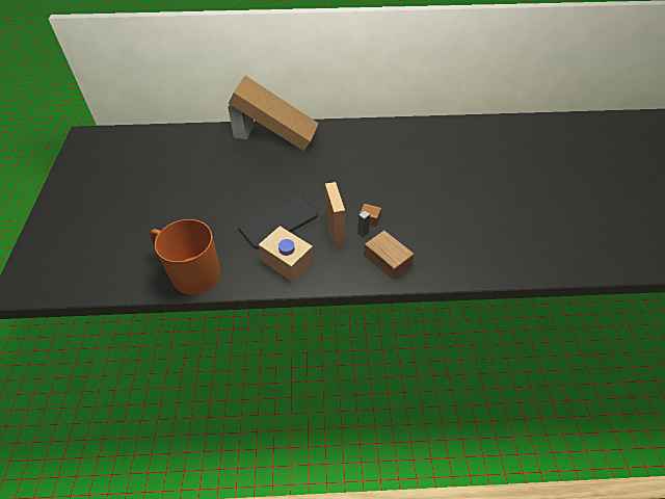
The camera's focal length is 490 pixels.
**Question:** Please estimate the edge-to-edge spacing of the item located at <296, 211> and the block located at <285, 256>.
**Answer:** 1.2 cm.

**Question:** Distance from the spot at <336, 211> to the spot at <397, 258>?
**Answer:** 13.8 cm.

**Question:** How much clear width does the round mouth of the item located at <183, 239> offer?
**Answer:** 9.2 cm.

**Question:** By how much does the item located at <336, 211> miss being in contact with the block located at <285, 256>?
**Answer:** 5.2 cm.

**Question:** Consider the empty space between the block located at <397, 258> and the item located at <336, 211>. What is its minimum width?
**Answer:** 4.4 cm.

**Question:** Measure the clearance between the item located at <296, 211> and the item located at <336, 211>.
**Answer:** 1.8 cm.

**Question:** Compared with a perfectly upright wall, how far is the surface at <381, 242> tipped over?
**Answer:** 90 deg.

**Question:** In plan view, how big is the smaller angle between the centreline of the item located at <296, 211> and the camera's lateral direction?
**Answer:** 37 deg.

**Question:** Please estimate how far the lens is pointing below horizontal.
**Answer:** 51 deg.

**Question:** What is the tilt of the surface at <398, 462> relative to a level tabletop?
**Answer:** 0 deg.

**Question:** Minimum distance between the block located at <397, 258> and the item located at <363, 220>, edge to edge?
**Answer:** 3.3 cm.

